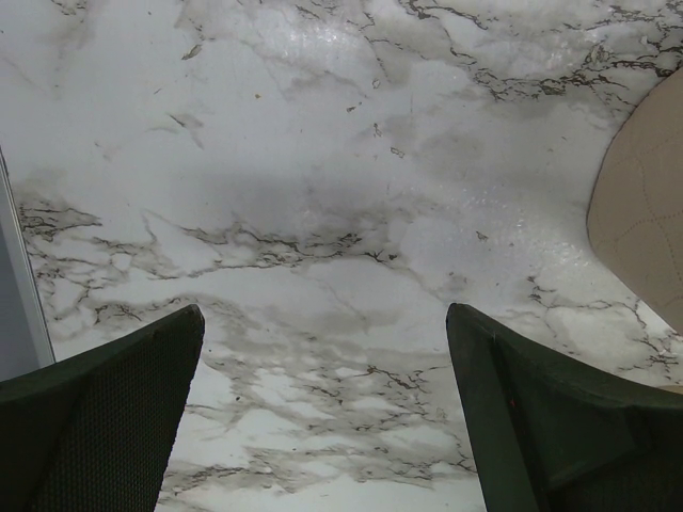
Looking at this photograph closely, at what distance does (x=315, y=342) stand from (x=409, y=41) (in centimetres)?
14.5

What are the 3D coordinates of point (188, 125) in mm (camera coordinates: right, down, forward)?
(-66, -57, 175)

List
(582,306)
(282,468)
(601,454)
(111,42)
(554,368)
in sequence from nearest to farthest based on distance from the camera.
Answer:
(601,454), (554,368), (111,42), (582,306), (282,468)

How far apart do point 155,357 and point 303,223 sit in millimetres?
96

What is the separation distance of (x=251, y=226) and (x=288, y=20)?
8.6 cm

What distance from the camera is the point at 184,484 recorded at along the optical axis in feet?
0.884

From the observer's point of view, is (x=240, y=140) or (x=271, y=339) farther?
(x=271, y=339)

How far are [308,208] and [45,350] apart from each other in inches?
6.82

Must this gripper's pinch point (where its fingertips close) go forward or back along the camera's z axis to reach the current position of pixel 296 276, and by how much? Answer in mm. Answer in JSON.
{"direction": "forward", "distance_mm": 53}

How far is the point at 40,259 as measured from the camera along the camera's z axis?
0.206 m

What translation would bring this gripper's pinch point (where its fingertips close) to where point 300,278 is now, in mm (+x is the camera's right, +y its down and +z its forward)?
(-14, -10, 53)

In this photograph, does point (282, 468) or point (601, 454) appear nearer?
point (601, 454)

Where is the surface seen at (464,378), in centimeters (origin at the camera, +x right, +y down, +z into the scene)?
(3.7, 3.6, 13.0)

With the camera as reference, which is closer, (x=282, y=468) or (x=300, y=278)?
(x=300, y=278)

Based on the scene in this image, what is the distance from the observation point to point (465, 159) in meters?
0.174

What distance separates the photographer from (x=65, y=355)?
0.231 metres

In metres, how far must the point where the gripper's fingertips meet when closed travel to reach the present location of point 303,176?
0.065

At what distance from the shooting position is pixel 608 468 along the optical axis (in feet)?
0.206

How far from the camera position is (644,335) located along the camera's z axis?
0.204m

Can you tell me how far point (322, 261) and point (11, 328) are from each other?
17.8 cm

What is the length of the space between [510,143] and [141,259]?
17.7cm

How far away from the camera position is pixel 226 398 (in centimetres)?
23.6

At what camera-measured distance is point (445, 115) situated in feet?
0.551

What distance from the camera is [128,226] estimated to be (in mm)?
196

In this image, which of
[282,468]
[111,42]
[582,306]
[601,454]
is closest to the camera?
[601,454]

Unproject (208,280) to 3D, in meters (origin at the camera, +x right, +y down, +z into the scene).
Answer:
(-0.067, 0.009, 0.205)

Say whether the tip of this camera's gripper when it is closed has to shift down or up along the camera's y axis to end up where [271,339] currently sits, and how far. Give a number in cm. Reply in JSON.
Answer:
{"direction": "down", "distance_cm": 2.2}
